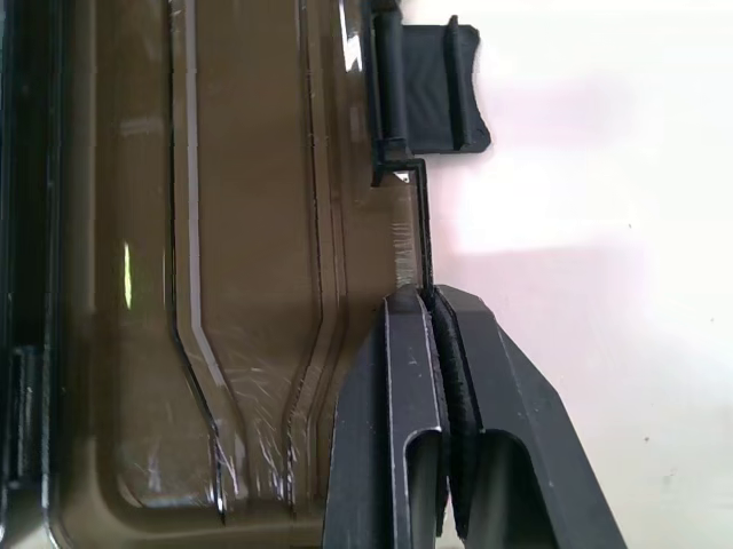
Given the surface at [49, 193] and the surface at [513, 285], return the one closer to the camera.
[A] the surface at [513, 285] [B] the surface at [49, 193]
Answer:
[B]
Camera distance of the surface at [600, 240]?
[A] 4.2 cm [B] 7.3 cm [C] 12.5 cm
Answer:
[C]
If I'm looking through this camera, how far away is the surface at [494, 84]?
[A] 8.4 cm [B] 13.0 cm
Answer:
[B]
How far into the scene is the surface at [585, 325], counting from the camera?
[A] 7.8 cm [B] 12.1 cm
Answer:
[B]
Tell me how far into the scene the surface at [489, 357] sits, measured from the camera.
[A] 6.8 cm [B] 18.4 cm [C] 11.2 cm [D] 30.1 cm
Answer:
[A]
